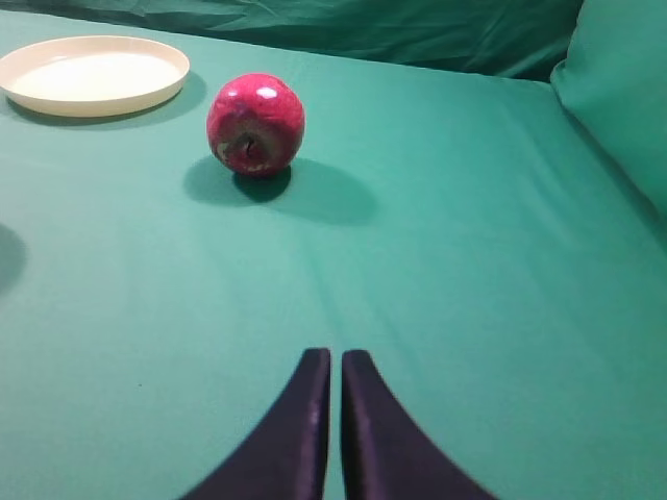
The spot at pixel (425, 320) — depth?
15.0 inches.

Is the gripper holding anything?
No, the gripper isn't holding anything.

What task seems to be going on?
Probably picking up the apple

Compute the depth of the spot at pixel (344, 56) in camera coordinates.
31.6 inches.

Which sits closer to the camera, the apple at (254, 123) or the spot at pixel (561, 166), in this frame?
The apple at (254, 123).

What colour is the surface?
The surface is green.

